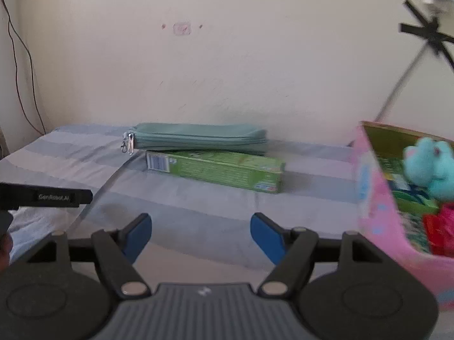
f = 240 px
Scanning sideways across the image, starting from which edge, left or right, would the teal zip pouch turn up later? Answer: right
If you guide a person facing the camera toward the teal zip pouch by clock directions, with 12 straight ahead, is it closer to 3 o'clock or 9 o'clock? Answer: 3 o'clock
